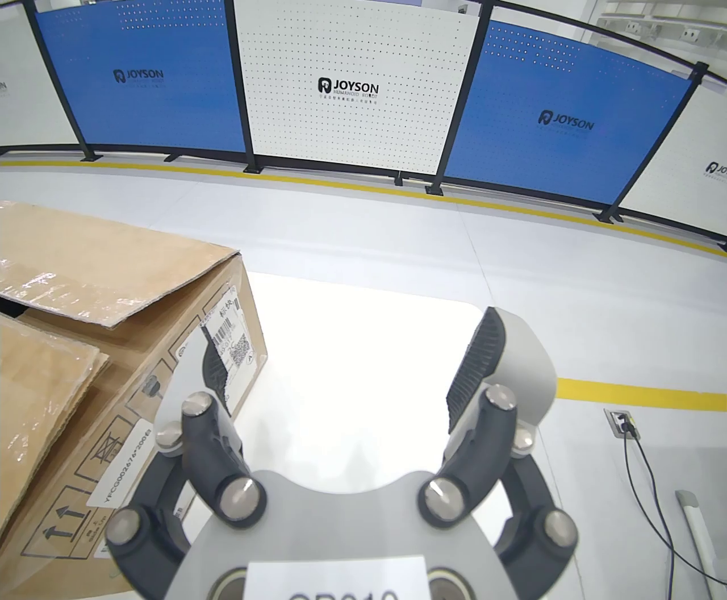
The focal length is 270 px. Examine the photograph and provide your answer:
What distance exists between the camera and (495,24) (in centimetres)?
140.9

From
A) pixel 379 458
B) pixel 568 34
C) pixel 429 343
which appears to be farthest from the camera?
pixel 568 34

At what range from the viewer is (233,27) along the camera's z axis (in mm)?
1519

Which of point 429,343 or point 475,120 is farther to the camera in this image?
point 475,120

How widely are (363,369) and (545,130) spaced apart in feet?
7.73

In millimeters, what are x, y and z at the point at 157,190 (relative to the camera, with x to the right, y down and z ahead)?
(-1371, -807, 1852)

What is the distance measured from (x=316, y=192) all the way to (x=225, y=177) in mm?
722

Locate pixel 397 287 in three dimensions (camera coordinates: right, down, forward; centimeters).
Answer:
(20.9, -8.3, 138.3)

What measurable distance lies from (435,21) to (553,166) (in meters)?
1.30

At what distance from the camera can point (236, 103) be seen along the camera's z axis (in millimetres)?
1837

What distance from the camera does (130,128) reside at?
6.533ft

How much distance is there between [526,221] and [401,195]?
0.93 m

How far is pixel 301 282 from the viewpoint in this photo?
438 millimetres

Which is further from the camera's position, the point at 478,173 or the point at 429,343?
the point at 478,173

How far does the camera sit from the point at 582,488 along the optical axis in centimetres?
79.9

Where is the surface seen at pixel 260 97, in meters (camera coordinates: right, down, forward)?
(-0.650, -1.438, 1.805)

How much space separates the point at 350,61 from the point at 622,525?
2.48 metres

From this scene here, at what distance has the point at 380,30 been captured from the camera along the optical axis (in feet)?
4.92

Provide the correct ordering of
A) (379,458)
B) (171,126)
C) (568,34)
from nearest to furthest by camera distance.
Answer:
(379,458)
(568,34)
(171,126)

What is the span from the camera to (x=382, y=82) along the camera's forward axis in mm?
1702

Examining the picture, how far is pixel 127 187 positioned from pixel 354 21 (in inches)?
72.54

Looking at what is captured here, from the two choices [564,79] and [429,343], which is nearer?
[429,343]

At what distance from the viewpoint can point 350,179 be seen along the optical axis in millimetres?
2156
